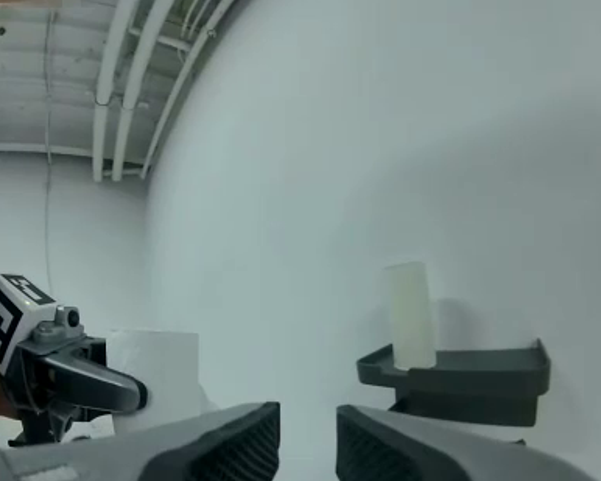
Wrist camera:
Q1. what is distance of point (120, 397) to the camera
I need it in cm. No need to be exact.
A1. ~13 cm

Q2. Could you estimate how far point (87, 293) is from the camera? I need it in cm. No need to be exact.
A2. ~156 cm

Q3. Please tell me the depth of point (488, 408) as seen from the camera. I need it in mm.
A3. ~168 mm

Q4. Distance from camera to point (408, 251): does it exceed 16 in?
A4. No

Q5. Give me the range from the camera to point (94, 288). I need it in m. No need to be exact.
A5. ~1.61 m

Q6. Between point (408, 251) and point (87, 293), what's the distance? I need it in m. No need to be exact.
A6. ~2.34 m

